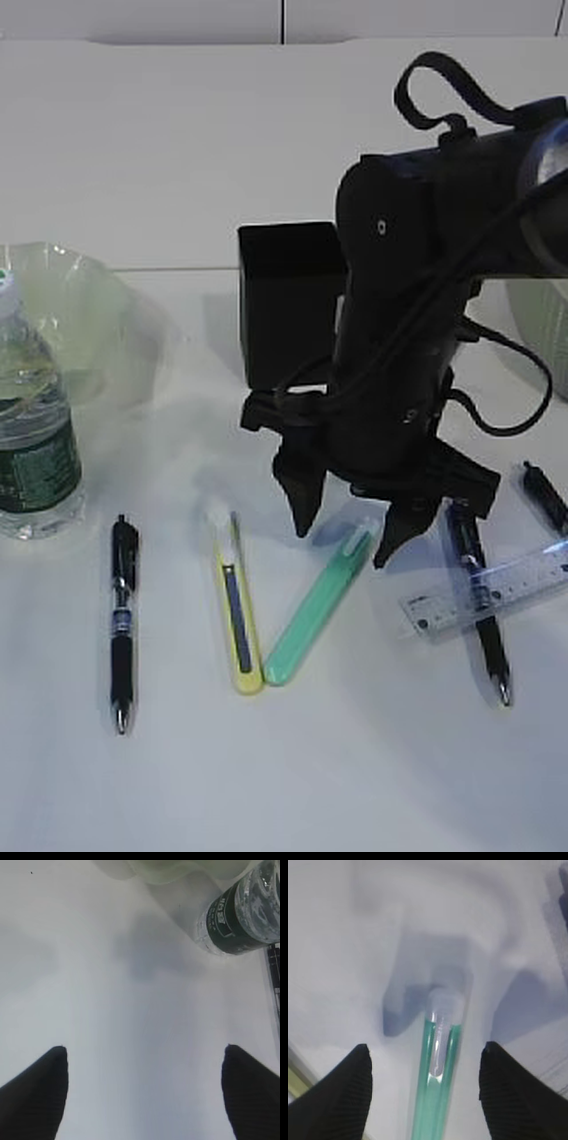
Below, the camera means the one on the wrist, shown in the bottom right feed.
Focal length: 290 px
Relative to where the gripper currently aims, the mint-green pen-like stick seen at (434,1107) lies 0.5 centimetres to the right and 3.5 centimetres down.
